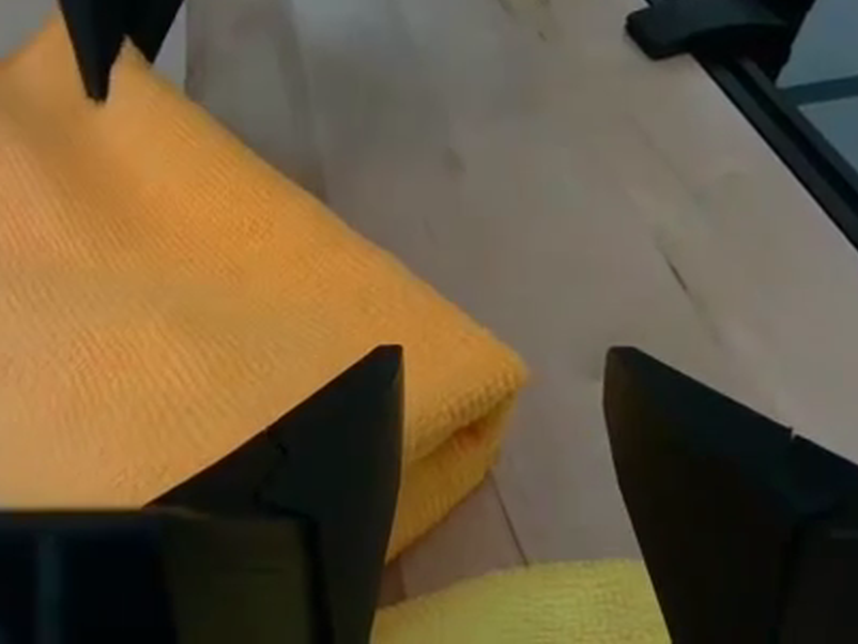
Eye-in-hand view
The along-axis distance from the fingertips to the cloth at (550, 602) works out to 0.3 inches.
To line the gripper up with the cloth at (550, 602), it should move 0.3 inches to the right and 2.1 inches down.
